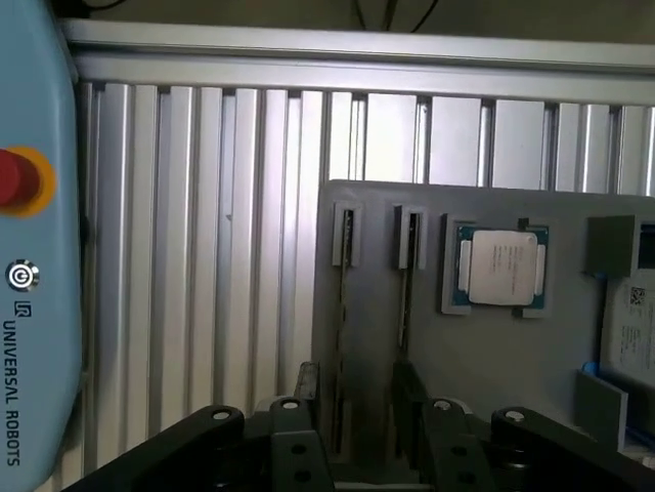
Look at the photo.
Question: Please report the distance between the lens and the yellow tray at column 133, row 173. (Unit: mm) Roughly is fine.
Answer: No yellow tray visible.

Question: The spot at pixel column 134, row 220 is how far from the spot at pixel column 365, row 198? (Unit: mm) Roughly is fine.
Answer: About 144 mm.

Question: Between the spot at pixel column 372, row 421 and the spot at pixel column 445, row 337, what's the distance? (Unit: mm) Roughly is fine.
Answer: About 68 mm.

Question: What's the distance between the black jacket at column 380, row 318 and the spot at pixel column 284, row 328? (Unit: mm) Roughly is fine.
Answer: Black jacket not visible.

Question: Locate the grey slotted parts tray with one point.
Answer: column 482, row 368

